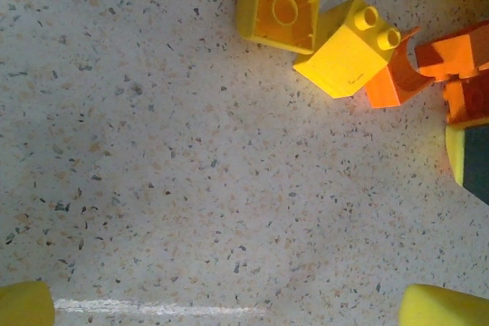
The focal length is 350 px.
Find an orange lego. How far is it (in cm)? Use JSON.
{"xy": [472, 50], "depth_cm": 18.4}
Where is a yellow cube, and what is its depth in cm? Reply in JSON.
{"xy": [358, 43], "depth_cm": 15.9}
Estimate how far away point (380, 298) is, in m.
0.217
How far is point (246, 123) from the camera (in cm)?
17.0
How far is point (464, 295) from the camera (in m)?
0.082
